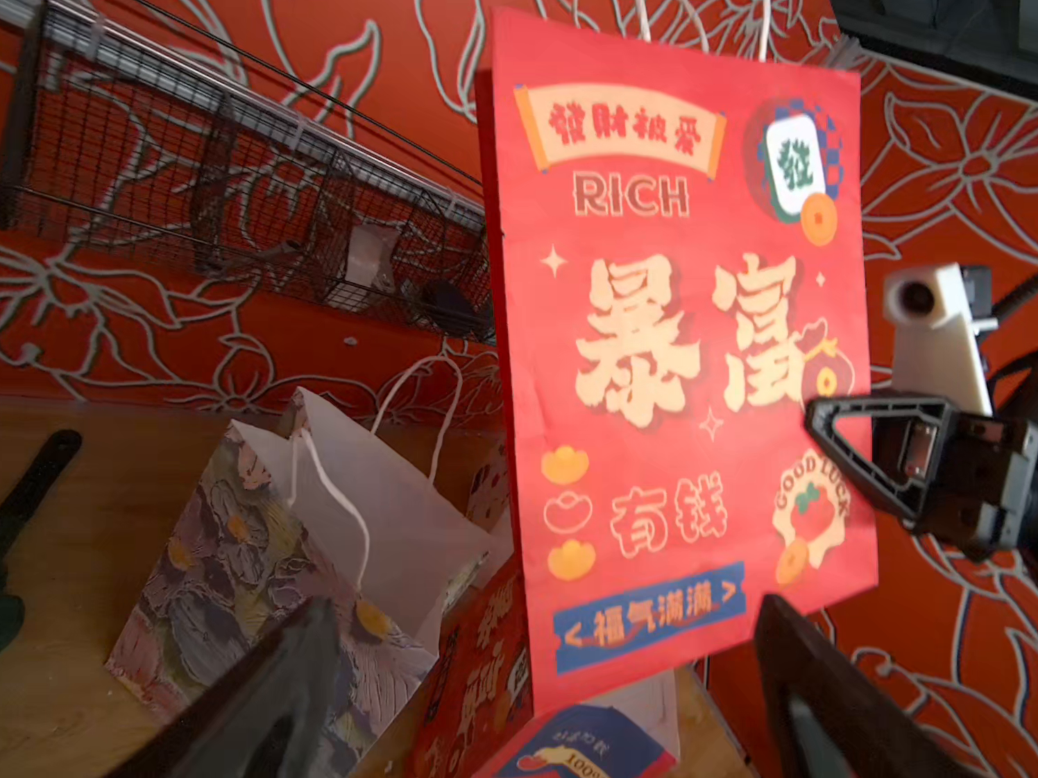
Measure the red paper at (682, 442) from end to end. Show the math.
Real size ≈ 26.6 cm
Edges: (668, 48), (691, 659)
Size in pixels = √((691 − 668)² + (659 − 48)²) = 611 px
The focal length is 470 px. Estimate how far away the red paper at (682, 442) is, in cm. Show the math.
Distance from the camera = focal length × real size / size in pixels = 470 × 26.6 / 611 = 20.5 cm
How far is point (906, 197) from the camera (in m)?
0.75
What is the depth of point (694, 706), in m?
0.74
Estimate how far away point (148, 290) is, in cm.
53.1
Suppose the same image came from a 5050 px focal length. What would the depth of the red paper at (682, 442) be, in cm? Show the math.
Distance from the camera = focal length × real size / size in pixels = 5050 × 26.6 / 611 = 219.9 cm
